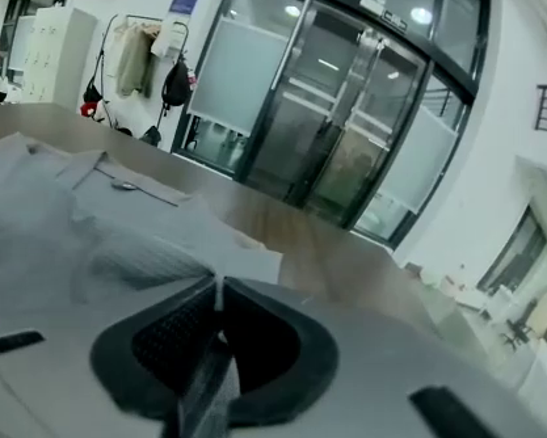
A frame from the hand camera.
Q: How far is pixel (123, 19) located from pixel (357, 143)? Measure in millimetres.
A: roughly 2963 mm
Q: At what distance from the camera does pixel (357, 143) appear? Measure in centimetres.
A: roughly 224.2 cm
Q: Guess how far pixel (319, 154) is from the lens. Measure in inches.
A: roughly 90.7 in
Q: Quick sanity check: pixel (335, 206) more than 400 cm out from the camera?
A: no
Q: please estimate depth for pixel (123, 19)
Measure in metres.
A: roughly 0.975 m
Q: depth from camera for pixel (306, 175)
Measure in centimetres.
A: roughly 243.1 cm
